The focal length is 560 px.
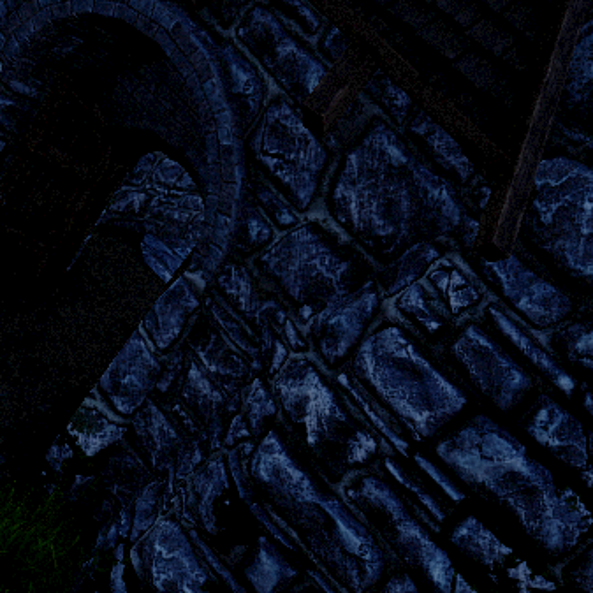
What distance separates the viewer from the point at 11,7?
6259mm

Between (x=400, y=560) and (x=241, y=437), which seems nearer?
(x=400, y=560)

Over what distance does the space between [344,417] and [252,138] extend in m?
2.54

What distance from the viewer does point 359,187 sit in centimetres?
461

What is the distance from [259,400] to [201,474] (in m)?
0.88

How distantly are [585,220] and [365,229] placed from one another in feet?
5.53

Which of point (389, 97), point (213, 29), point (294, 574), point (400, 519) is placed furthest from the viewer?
point (213, 29)

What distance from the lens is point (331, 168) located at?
4.72m

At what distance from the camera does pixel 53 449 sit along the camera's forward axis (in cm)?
593

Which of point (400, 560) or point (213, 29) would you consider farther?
point (213, 29)

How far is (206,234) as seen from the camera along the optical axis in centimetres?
517

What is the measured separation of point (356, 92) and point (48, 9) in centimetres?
376

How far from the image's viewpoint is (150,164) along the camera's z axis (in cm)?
1117

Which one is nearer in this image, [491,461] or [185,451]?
[491,461]

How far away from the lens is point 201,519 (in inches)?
177

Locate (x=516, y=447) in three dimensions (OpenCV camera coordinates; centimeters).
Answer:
(138, 95, 330)

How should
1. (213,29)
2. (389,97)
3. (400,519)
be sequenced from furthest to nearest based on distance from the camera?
(213,29), (389,97), (400,519)

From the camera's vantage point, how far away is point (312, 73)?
189 inches

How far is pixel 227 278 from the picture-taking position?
518 centimetres

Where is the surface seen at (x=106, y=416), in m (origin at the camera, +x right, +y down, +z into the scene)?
(-1.82, 1.20, 5.60)

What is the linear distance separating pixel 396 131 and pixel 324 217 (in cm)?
86

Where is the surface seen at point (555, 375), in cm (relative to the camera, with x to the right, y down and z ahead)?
(159, 49, 327)

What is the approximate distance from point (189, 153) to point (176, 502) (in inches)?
143
